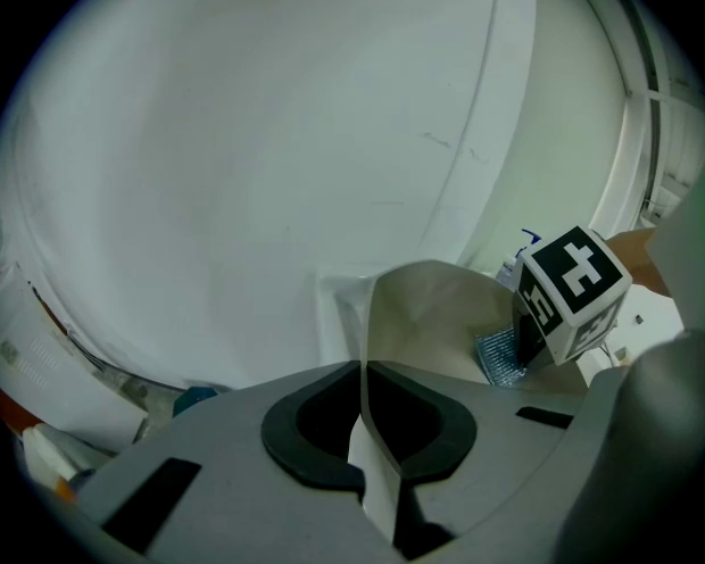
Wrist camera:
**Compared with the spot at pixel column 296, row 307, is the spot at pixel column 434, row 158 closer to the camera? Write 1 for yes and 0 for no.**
1

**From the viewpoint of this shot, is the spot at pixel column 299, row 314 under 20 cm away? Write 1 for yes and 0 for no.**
0

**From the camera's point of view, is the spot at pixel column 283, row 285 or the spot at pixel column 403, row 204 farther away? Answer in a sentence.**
The spot at pixel column 283, row 285 is further.

